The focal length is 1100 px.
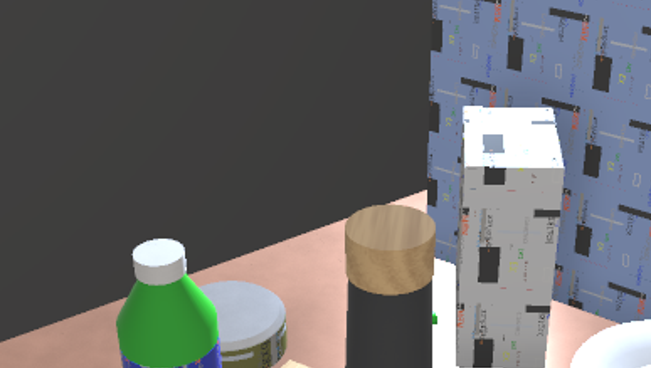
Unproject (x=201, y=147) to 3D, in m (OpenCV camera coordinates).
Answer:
(-0.103, -0.030, 0.913)

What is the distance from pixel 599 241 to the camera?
0.798 metres

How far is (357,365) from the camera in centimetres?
37.6

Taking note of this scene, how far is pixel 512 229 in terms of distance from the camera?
2.350 ft

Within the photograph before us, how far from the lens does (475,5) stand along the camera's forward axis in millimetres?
784

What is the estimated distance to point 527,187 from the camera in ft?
2.298

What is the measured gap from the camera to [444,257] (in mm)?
896

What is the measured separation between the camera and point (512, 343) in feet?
2.492

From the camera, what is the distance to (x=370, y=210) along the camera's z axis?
0.371 metres

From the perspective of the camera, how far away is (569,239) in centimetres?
81.4
